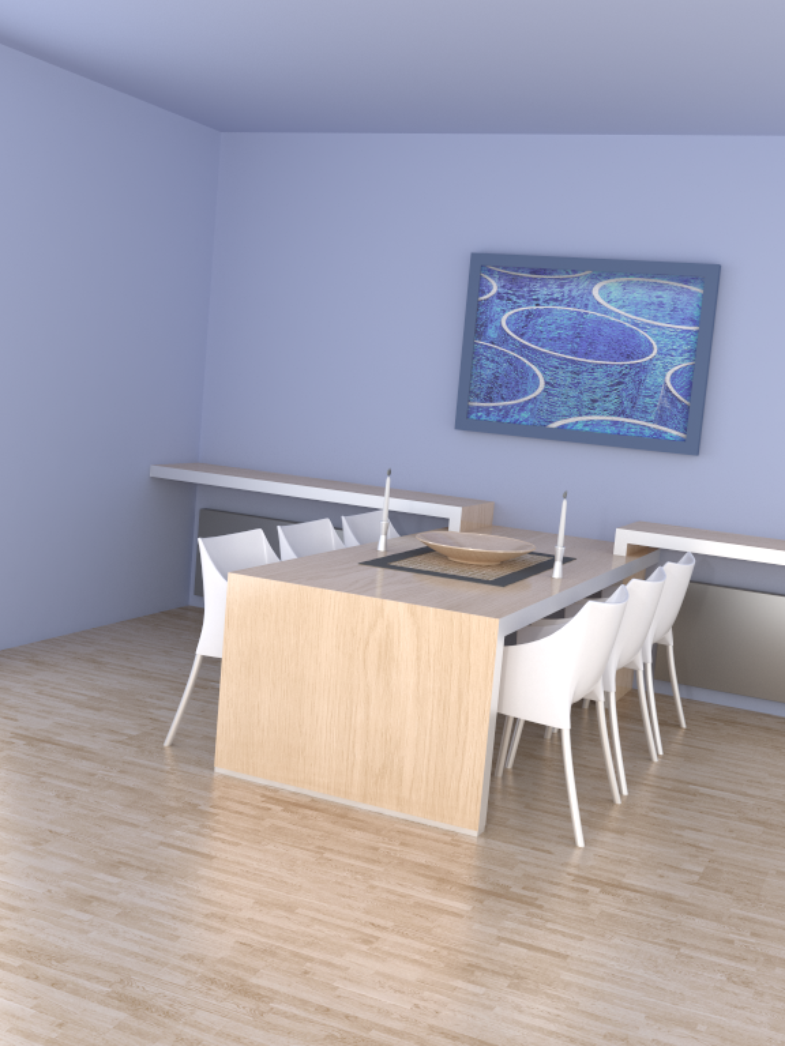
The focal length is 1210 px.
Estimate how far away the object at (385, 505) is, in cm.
501.0
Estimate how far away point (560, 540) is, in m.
4.692
